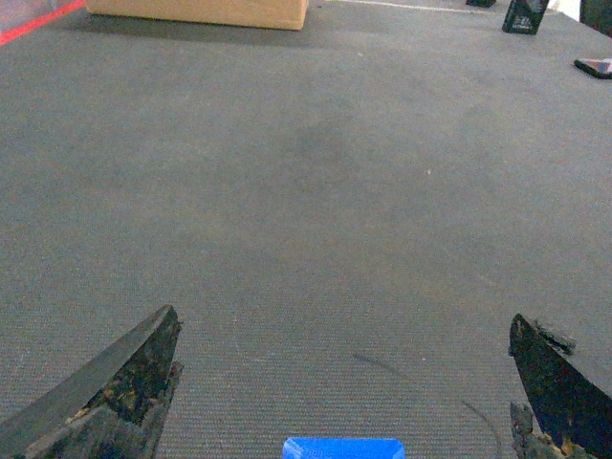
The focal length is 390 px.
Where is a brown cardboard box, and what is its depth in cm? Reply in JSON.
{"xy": [230, 16], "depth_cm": 79.9}
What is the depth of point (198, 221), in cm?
34.2
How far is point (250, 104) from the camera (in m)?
0.534
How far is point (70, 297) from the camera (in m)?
0.273
